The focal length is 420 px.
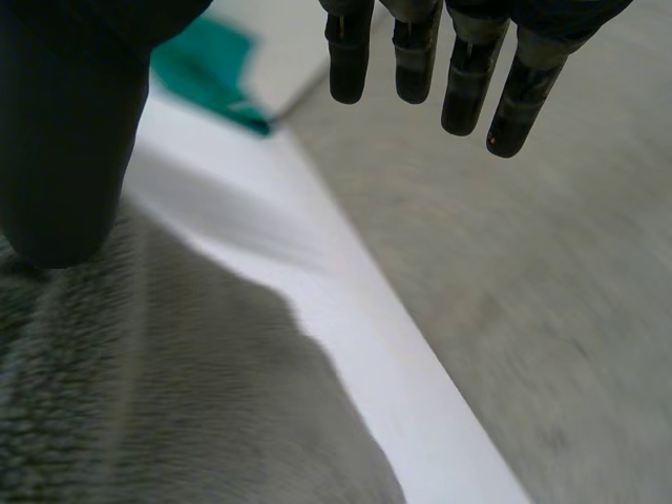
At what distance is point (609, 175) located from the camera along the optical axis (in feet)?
1.828

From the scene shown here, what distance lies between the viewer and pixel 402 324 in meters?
0.601

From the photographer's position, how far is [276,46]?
787mm

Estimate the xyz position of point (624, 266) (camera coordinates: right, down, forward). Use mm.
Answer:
(375, 23, 526)

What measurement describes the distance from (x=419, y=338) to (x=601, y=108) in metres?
0.420

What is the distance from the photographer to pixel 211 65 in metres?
0.627

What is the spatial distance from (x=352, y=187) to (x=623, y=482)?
57.8 cm

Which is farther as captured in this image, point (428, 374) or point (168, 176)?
point (428, 374)

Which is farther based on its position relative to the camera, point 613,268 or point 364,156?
point 364,156

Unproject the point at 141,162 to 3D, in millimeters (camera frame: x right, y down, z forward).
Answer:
(-159, -72, 343)

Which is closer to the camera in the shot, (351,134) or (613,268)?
(613,268)

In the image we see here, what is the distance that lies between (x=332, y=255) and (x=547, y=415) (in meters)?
0.350

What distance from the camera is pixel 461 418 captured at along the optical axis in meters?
0.525

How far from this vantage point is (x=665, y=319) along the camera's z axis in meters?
0.493

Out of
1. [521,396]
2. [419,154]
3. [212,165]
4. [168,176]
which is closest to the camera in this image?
[168,176]

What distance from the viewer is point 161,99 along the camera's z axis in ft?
1.537

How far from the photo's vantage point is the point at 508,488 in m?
0.490

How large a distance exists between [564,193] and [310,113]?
526mm

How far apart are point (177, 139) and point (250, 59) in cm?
40.3

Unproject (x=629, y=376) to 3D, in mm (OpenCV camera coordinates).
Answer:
(362, 156, 498)

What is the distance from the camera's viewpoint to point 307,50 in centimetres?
82.5

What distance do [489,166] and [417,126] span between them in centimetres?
15.6

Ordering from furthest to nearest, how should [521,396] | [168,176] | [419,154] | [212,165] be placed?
[419,154], [521,396], [212,165], [168,176]
